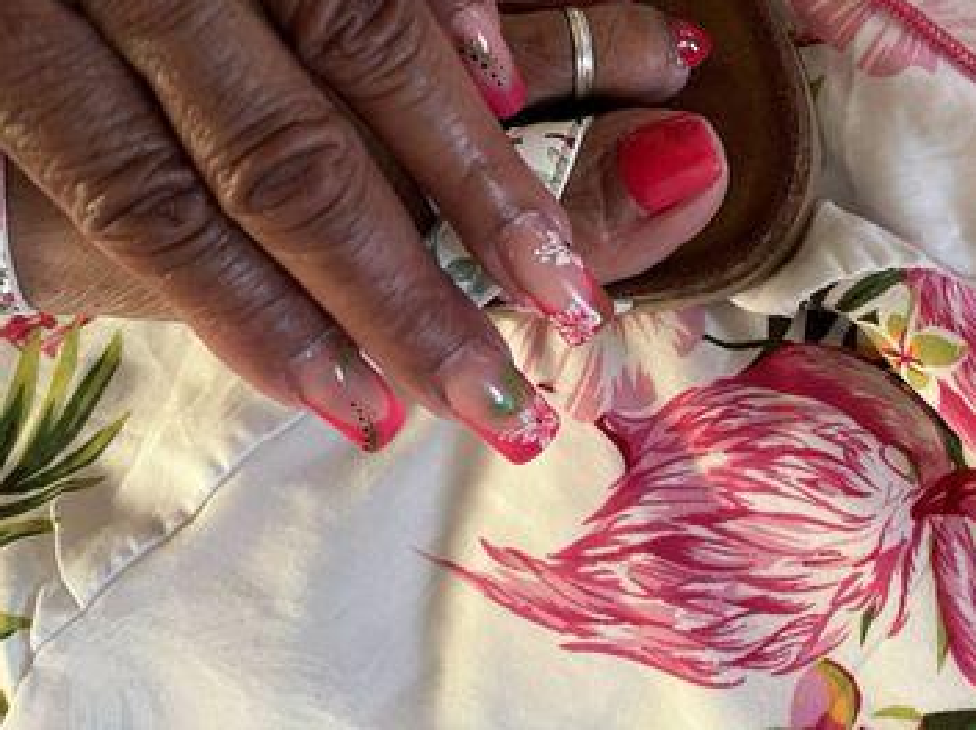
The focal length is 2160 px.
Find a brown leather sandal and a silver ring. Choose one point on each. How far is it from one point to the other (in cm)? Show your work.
Brown leather sandal: at (717, 87), depth ~ 44.7 cm
Silver ring: at (582, 53), depth ~ 43.2 cm
Gap in the image plane ~ 2.8 cm
Depth gap = 44.7 - 43.2 = 1.5 cm
Straight-line distance = sqrt(gap in the image plane**2 + depth gap**2) = sqrt(2.8**2 + 1.5**2) = 3.2 cm
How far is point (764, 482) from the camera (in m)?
0.418
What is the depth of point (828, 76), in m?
0.441
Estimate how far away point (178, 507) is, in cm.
43.0
